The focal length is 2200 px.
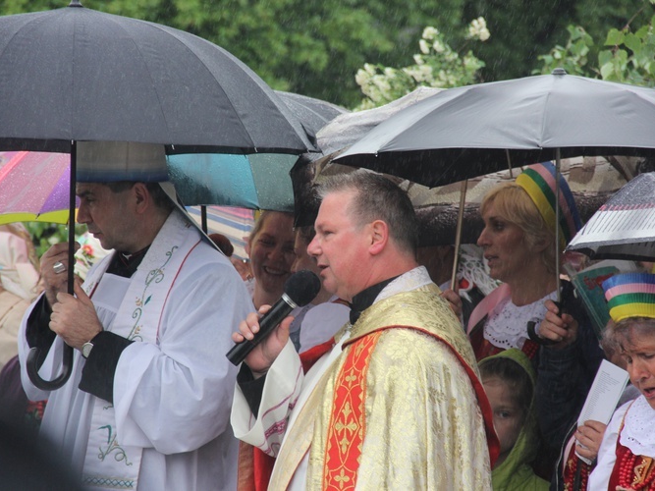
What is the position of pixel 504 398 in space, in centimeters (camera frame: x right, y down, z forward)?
(77, 67, 966)

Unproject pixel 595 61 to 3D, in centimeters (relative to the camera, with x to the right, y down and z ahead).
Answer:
(314, -216, 2583)

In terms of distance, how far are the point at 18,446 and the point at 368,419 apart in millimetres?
4071

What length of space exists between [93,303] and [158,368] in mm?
850

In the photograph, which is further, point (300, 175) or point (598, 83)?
point (300, 175)

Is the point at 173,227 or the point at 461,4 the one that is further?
the point at 461,4

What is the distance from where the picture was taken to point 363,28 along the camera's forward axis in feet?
98.6

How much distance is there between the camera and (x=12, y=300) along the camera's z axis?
14410 millimetres

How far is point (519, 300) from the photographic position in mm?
10271

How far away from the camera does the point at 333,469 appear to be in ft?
23.0

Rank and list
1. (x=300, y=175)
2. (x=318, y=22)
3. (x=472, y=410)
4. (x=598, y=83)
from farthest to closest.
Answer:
(x=318, y=22), (x=300, y=175), (x=598, y=83), (x=472, y=410)

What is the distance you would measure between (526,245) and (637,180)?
9.81 feet

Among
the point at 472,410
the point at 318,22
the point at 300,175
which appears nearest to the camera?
the point at 472,410

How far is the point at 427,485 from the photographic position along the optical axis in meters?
6.71

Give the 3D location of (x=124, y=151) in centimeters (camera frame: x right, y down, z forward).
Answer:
(-82, -38, 885)

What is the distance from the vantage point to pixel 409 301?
7353 millimetres

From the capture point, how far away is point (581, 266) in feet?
36.6

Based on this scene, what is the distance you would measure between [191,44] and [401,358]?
162 cm

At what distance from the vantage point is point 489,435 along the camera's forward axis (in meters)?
7.48

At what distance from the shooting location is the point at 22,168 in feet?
36.9

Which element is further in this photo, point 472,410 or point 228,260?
point 228,260

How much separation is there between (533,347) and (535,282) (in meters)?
0.46

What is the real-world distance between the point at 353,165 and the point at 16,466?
6.06m
